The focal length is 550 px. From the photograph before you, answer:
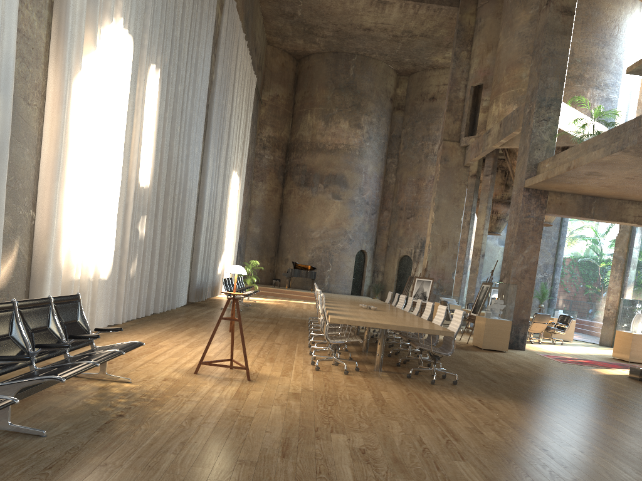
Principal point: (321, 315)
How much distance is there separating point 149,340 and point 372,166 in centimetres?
2063

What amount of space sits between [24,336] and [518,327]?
11471 mm

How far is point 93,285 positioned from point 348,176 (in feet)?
65.4

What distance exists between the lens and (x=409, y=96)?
27.4 m

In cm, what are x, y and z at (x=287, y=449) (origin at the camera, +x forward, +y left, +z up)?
(403, 25, -99)

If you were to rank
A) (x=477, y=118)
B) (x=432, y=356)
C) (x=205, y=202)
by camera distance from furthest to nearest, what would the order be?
(x=477, y=118) > (x=205, y=202) > (x=432, y=356)

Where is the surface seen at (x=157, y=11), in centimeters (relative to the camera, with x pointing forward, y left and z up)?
(915, 272, 504)

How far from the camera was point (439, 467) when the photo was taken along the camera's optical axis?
4047 mm

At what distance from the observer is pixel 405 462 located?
4068mm

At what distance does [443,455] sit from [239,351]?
444 cm

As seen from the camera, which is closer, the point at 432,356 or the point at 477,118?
the point at 432,356

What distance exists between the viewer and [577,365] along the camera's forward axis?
38.0 feet

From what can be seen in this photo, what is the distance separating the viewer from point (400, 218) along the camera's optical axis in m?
27.4

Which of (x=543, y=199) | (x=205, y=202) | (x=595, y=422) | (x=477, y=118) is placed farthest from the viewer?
(x=477, y=118)

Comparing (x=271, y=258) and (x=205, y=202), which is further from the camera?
(x=271, y=258)

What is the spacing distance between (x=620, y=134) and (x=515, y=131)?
5710mm

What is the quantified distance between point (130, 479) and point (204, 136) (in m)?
12.9

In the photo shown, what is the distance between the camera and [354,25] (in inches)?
896

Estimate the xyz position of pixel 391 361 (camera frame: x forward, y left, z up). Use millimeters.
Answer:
(8989, -1151, -764)

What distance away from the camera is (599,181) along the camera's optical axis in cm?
1146

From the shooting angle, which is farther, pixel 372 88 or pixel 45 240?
pixel 372 88

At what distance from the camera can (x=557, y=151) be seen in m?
16.4

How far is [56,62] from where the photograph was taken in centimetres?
616
